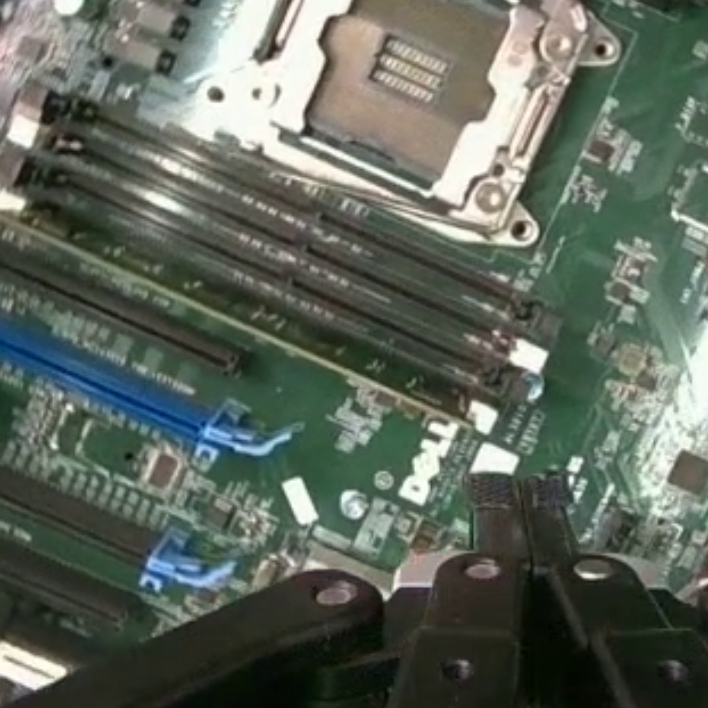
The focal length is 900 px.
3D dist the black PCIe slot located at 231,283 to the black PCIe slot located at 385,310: 45 mm
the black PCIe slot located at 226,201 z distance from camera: 254 mm
